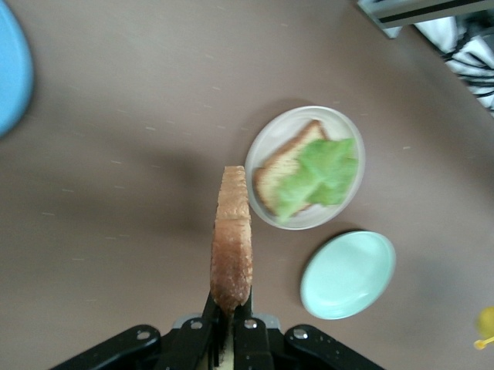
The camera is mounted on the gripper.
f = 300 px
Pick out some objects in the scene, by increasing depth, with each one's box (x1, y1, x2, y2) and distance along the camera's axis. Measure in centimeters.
white bread slice: [210, 166, 252, 314]; 13.7 cm
blue plate: [0, 0, 33, 136]; 30.8 cm
white bread slice: [253, 120, 329, 214]; 43.9 cm
green lettuce leaf: [276, 139, 358, 223]; 44.0 cm
white plate: [245, 106, 365, 230]; 46.0 cm
light turquoise plate: [301, 231, 395, 319]; 59.2 cm

